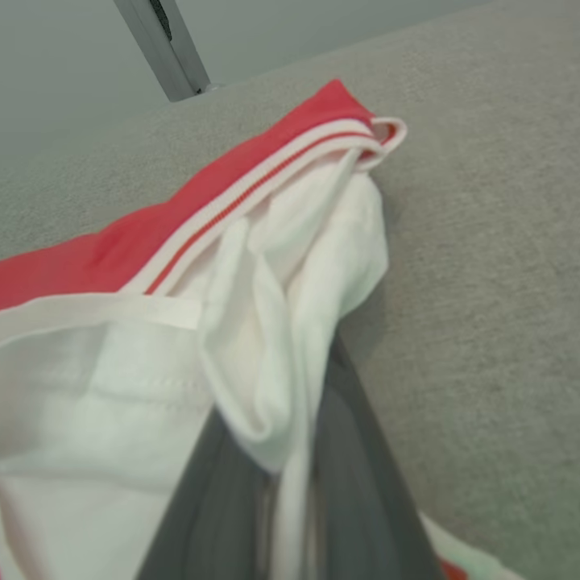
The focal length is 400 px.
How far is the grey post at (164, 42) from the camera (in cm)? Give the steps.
Real size ≈ 6.5 cm
Opposite edges: (143, 54), (187, 30)
Size in the image = √((187 − 143)² + (54 − 30)²) = 50 px
Distance = focal length × real size / size in the image = 400 × 6.5 / 50 = 52.0 cm
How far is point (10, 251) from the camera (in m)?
0.193
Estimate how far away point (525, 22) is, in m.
0.206
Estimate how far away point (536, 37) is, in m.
0.192
